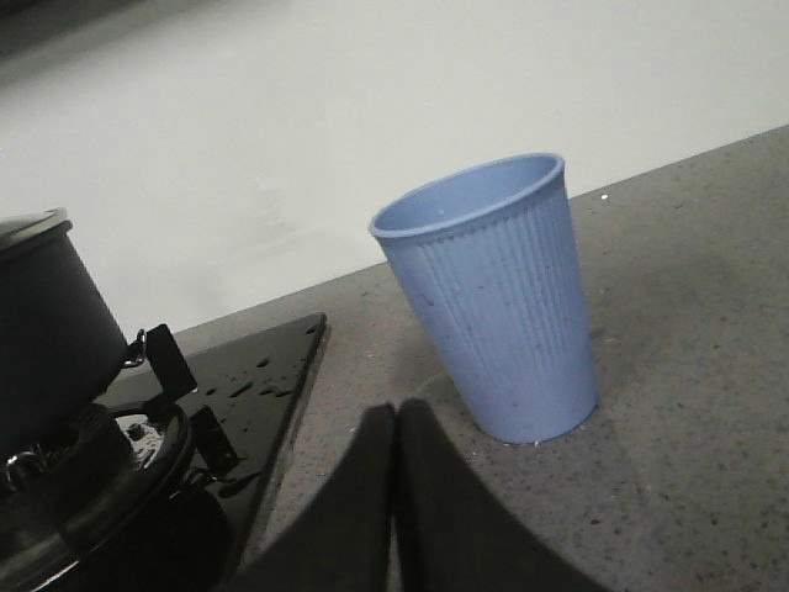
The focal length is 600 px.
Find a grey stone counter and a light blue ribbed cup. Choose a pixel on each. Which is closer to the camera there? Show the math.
Grey stone counter: pixel (690, 371), depth ≈ 26.1 cm
Light blue ribbed cup: pixel (493, 310), depth ≈ 22.4 cm
Comparison: 22.4 < 26.1
Closer to the camera: light blue ribbed cup
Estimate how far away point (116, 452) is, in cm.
34.4
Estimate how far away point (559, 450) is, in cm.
24.4
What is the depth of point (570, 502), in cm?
21.7
